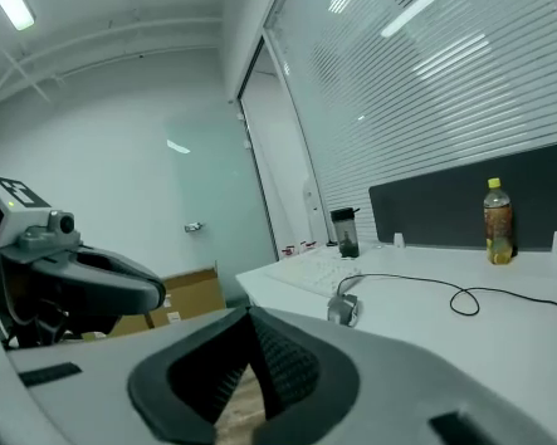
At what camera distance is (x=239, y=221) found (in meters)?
1.98

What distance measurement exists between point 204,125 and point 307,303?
6.936 ft

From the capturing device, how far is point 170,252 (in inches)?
69.40

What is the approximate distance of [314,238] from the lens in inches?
97.28

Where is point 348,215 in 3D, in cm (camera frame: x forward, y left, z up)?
(73.5, -27.6, 2.6)

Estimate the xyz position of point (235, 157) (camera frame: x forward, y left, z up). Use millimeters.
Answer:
(1972, 458, 716)

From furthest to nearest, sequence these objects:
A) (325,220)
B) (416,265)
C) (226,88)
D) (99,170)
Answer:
(226,88)
(99,170)
(325,220)
(416,265)

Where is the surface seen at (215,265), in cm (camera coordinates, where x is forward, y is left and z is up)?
(165.8, 57.1, -40.6)

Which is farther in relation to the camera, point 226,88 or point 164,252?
point 226,88

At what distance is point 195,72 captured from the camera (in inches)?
72.14

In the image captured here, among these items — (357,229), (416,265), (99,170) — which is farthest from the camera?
(99,170)

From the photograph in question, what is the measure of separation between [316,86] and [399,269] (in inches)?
38.37

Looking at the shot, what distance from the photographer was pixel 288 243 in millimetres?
2347

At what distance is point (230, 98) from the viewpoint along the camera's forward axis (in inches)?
76.74

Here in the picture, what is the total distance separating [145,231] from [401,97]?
2215 mm

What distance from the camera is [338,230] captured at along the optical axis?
762 mm

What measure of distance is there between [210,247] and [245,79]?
182.8 centimetres

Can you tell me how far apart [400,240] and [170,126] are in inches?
89.63

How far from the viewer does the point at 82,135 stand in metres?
1.35

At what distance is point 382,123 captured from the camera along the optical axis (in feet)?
2.24

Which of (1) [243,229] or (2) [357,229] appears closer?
(2) [357,229]

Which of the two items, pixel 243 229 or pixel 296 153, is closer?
pixel 243 229

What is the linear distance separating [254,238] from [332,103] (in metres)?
1.48
